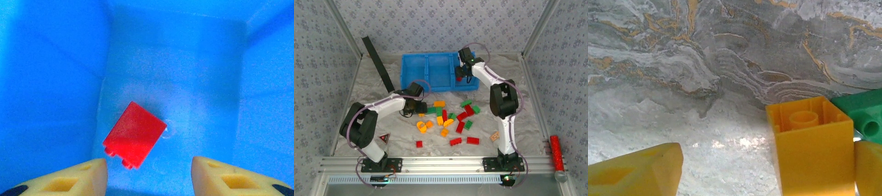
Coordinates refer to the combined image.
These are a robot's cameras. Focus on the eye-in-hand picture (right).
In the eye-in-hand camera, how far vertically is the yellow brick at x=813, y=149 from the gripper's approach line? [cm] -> up: 0.8cm
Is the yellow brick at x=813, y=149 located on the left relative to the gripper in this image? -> no
